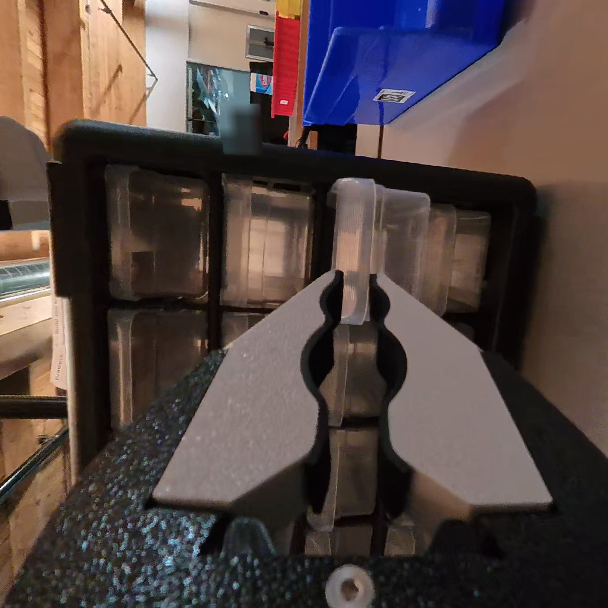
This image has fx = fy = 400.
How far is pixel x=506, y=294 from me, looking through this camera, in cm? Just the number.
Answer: 18.5
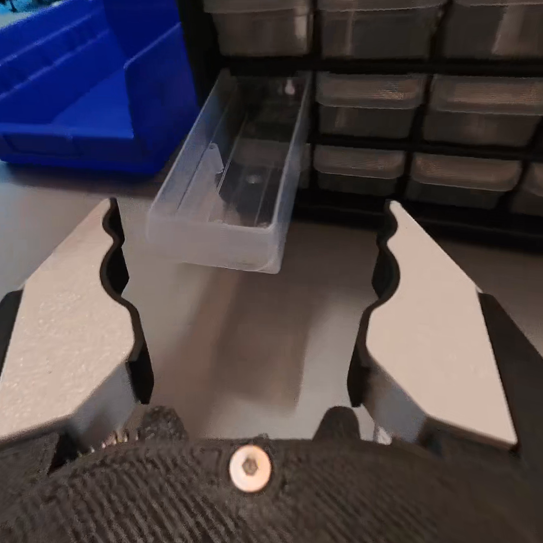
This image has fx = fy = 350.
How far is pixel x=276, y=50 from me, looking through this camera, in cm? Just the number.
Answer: 18.0
